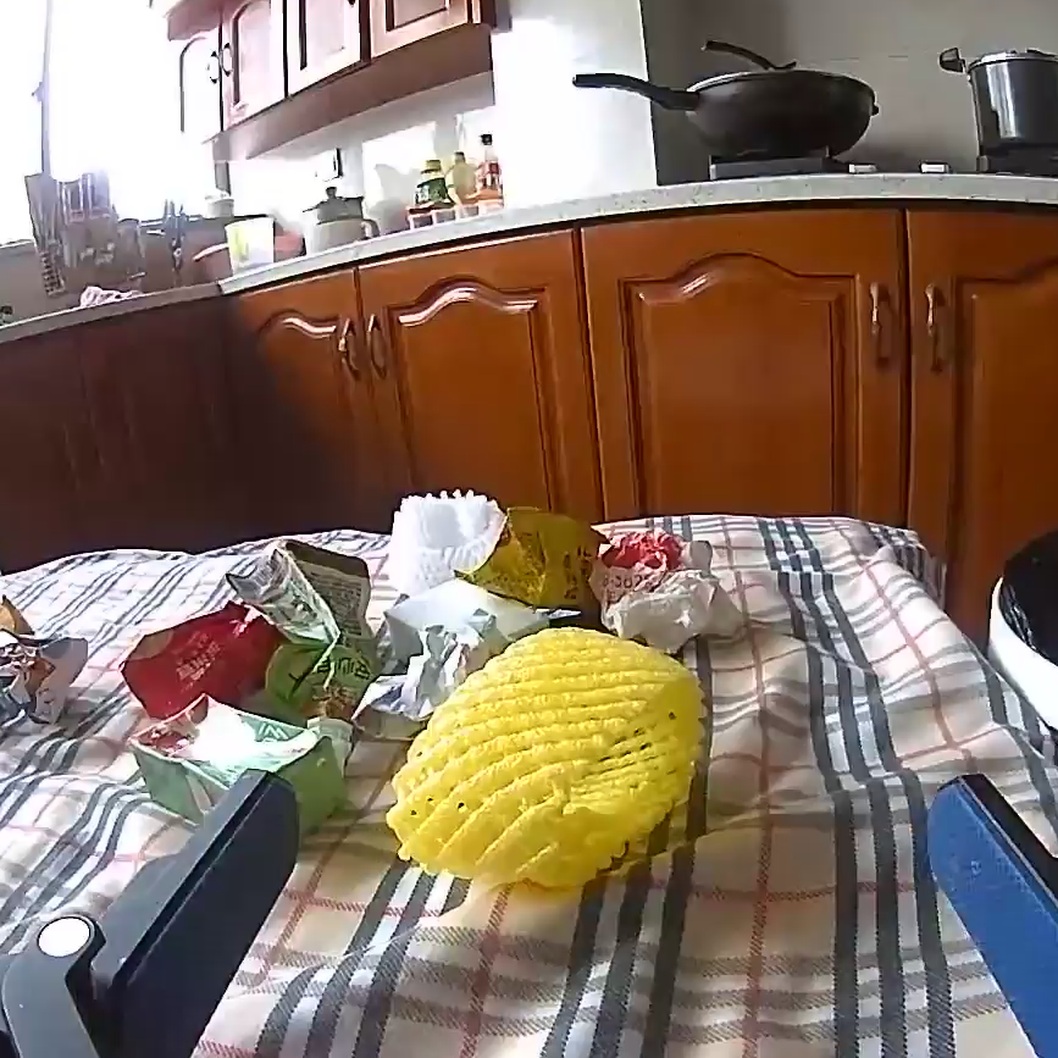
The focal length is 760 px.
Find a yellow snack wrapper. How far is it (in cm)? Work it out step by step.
Position in the image: (544, 554)
Opposite edges: (526, 603), (547, 511)
Span in the image = √((547 − 526)² + (603 − 511)²) = 94 px
Real span ≈ 4.7 cm
Distance from the camera = focal length × real span ÷ span in the image = 760 × 4.7 ÷ 94 = 38.0 cm
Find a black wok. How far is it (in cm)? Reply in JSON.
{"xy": [788, 109], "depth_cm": 98.0}
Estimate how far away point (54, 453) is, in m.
1.123
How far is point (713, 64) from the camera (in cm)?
127.8
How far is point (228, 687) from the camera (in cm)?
31.9
